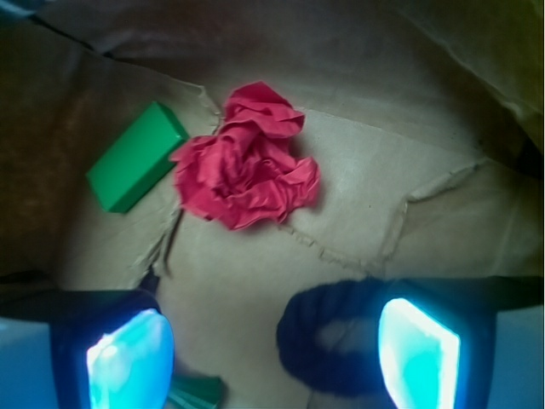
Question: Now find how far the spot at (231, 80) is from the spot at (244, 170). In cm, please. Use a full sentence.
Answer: The direct distance between the spot at (244, 170) and the spot at (231, 80) works out to 7.1 centimetres.

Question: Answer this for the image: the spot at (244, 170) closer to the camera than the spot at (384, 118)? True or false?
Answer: true

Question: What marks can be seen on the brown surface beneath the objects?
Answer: It has creases and raised, ragged-looking folds running across it.

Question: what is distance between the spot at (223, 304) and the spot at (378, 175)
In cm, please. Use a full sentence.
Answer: From the spot at (223, 304) to the spot at (378, 175) it is 10.3 centimetres.

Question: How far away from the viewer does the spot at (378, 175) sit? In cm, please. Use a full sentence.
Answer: The range from the camera to the spot at (378, 175) is 13.4 centimetres.

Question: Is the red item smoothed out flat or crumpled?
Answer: Crumpled up

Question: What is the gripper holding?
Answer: Nothing that can be seen

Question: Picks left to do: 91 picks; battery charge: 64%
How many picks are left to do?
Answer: There are 91 picks left to do.

